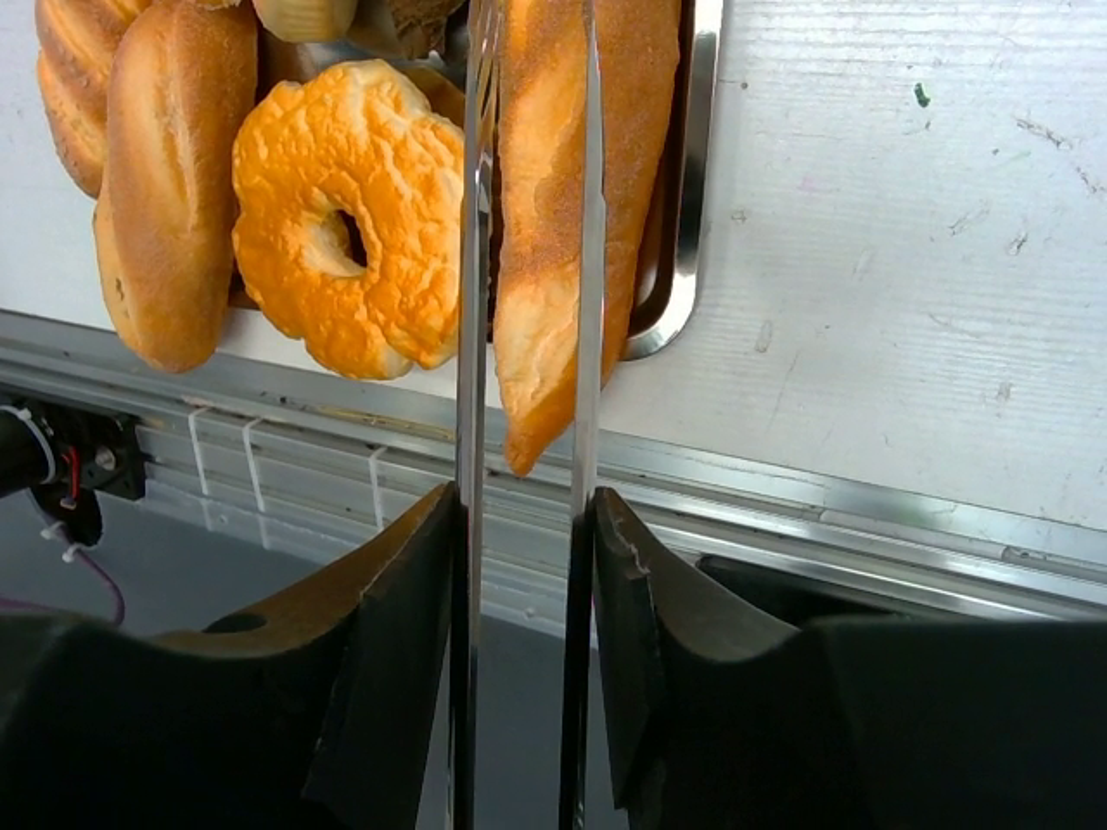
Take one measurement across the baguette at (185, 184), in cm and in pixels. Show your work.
Real size ~ 6.0 cm
Opposite edges: (105, 174), (232, 190)
Apparent size = sqrt((232 - 105)**2 + (190 - 174)**2) = 128 px
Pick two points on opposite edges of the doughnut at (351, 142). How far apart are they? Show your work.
Real size ~ 13.6 cm
Opposite edges: (347, 63), (347, 376)
Apparent size = 376 - 63 = 313 px
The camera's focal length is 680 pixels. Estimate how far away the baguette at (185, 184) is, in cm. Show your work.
Depth = focal length * real size / apparent size = 680 * 6.0 / 128 = 31.9 cm
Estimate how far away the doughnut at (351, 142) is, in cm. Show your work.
Depth = focal length * real size / apparent size = 680 * 13.6 / 313 = 29.5 cm
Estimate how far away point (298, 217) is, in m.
0.307
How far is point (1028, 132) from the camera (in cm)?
22.9
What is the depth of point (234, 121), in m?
0.317
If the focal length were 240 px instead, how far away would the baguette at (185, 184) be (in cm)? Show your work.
Depth = focal length * real size / apparent size = 240 * 6.0 / 128 = 11.2 cm
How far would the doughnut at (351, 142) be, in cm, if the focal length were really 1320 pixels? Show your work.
Depth = focal length * real size / apparent size = 1320 * 13.6 / 313 = 57.4 cm
